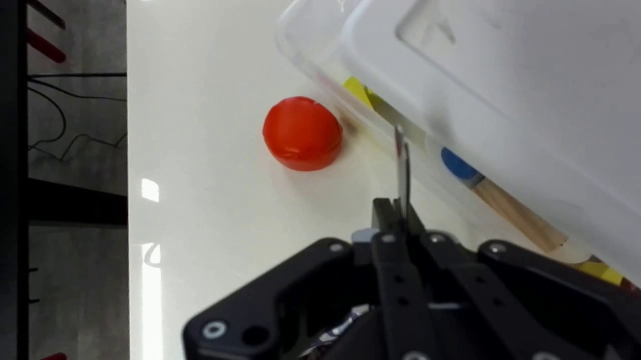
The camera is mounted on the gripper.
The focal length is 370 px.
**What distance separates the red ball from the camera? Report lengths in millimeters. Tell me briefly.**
258 mm or so.

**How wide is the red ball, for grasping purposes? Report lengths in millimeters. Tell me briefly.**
Looks like 61 mm.

